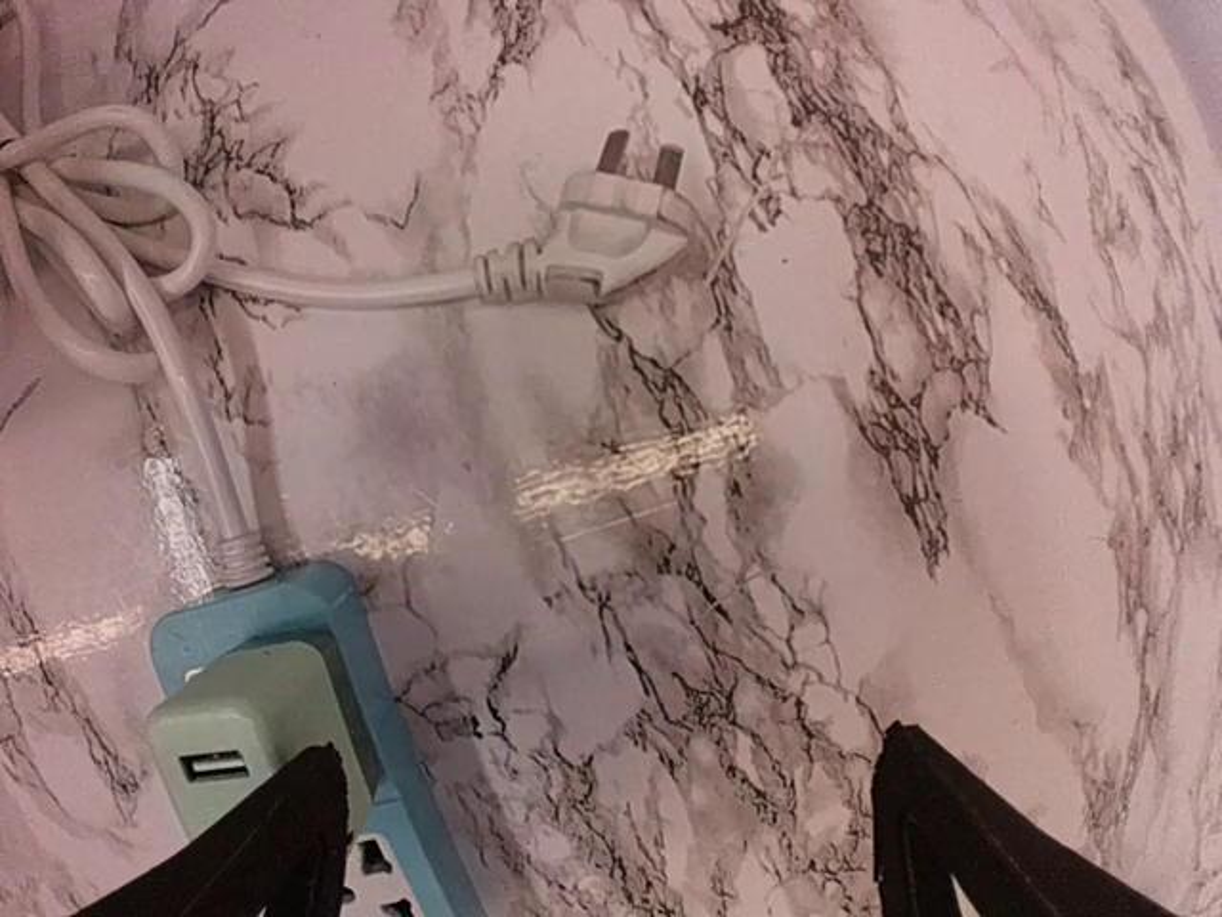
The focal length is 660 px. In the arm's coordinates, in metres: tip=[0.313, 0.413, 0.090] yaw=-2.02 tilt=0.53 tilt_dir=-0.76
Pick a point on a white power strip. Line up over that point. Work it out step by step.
White power strip: pixel (375, 883)
Where the gripper would land: (548, 661)
Error right in the picture: about -0.048 m
Error up in the picture: about -0.051 m
Picture right, in the arm's axes = (cos(yaw), sin(yaw)) = (cos(-2.02), sin(-2.02)) = (-0.434, -0.901)
Picture up, in the arm's axes = (-sin(yaw), cos(yaw)) = (0.901, -0.434)
Move = error right * picture right + error up * picture up = -0.048 * (-0.434, -0.901) + (-0.051) * (0.901, -0.434) = (-0.025, 0.065) m
New position = tip + move = (0.313, 0.413) + (-0.025, 0.065) = (0.288, 0.478) m
Length of the move = sqrt((-0.025)^2 + 0.065^2) = 0.070 m
Lined up before moving (within 0.02 m)? 0.070 >= 0.02, so no
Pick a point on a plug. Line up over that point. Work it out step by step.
Plug: pixel (621, 224)
Where the gripper would land: (548, 661)
Error right in the picture: about 0.014 m
Error up in the picture: about 0.109 m
Picture right, in the arm's axes = (cos(yaw), sin(yaw)) = (cos(-2.02), sin(-2.02)) = (-0.434, -0.901)
Picture up, in the arm's axes = (-sin(yaw), cos(yaw)) = (0.901, -0.434)
Move = error right * picture right + error up * picture up = 0.014 * (-0.434, -0.901) + 0.109 * (0.901, -0.434) = (0.092, -0.060) m
New position = tip + move = (0.313, 0.413) + (0.092, -0.060) = (0.405, 0.353) m
Length of the move = sqrt(0.092^2 + (-0.060)^2) = 0.110 m
Lined up before moving (within 0.02 m)? 0.110 >= 0.02, so no
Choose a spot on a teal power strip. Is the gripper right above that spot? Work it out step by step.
Teal power strip: pixel (308, 600)
Where the gripper would land: (548, 661)
Error right in the picture: about -0.056 m
Error up in the picture: about 0.023 m
Picture right, in the arm's axes = (cos(yaw), sin(yaw)) = (cos(-2.02), sin(-2.02)) = (-0.434, -0.901)
Picture up, in the arm's axes = (-sin(yaw), cos(yaw)) = (0.901, -0.434)
Move = error right * picture right + error up * picture up = -0.056 * (-0.434, -0.901) + 0.023 * (0.901, -0.434) = (0.045, 0.040) m
New position = tip + move = (0.313, 0.413) + (0.045, 0.040) = (0.358, 0.453) m
Length of the move = sqrt(0.045^2 + 0.040^2) = 0.060 m
Lined up (within 0.02 m)? 0.060 >= 0.02, so no
